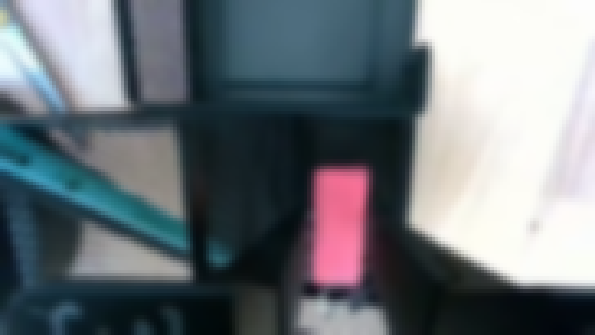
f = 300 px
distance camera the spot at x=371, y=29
roughly 5.4 in
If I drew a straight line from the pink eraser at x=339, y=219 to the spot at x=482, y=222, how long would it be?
roughly 3.7 in
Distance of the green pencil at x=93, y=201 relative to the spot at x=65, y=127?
roughly 0.7 in
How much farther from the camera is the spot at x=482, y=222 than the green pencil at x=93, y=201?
roughly 3.1 in
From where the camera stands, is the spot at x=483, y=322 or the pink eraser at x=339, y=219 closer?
the spot at x=483, y=322
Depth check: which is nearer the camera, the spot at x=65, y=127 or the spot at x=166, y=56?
the spot at x=65, y=127
